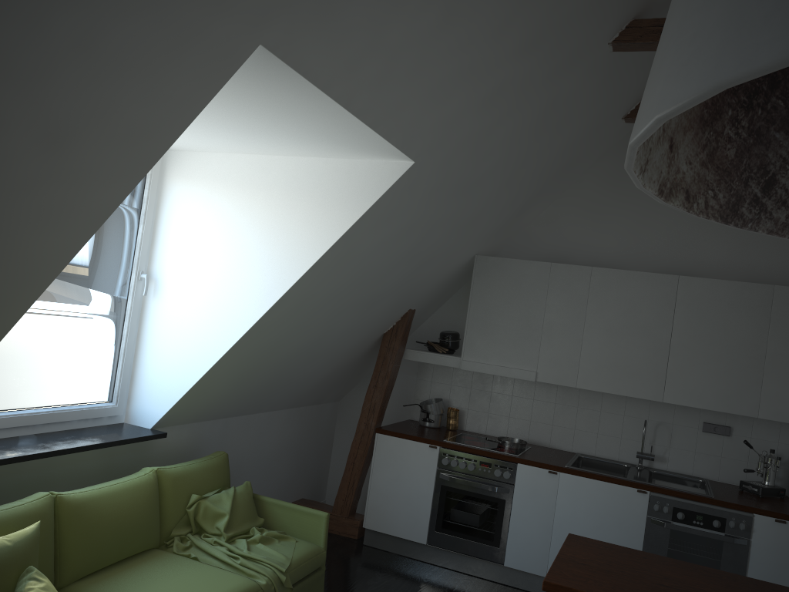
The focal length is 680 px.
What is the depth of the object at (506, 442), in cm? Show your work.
Edge pixels: (486, 440), (525, 441)
Physical span ≈ 30.8 cm
Span in the image = √((525 − 486)² + (441 − 440)²) = 39 px
Depth = focal length × physical span / span in the image = 680 × 30.8 / 39 = 537.0 cm
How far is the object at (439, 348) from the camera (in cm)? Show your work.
Edge pixels: (423, 345), (458, 346)
Physical span ≈ 28.4 cm
Span in the image = √((458 − 423)² + (346 − 345)²) = 35 px
Depth = focal length × physical span / span in the image = 680 × 28.4 / 35 = 551.8 cm
